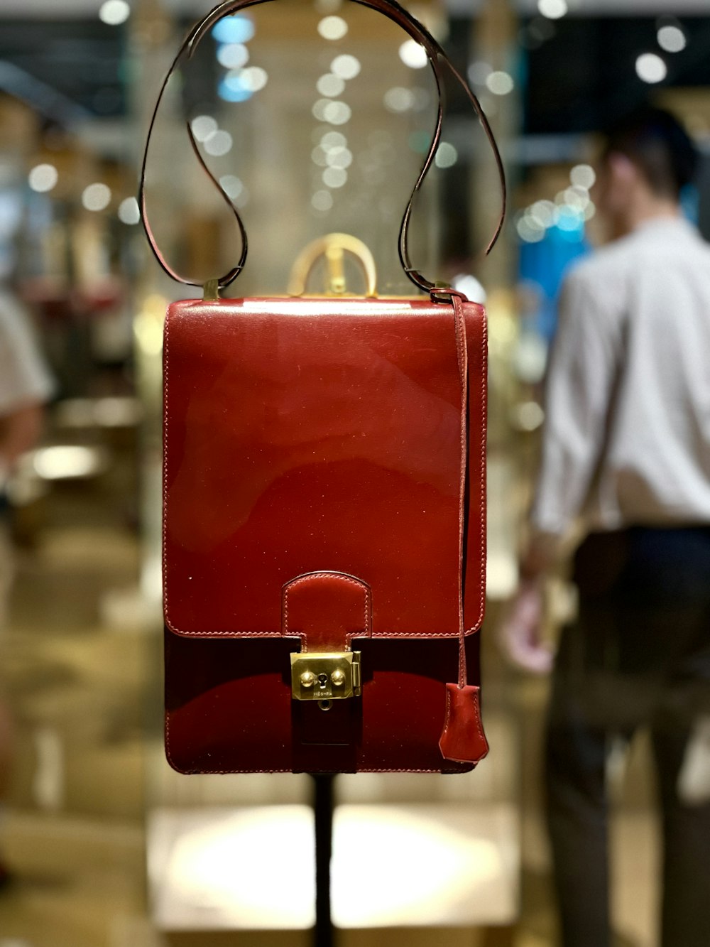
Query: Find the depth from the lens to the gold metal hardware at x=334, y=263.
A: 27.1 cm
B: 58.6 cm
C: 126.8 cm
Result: C
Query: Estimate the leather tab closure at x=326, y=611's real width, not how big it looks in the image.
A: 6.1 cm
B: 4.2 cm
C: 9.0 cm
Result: A
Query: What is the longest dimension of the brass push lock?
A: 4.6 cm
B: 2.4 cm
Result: A
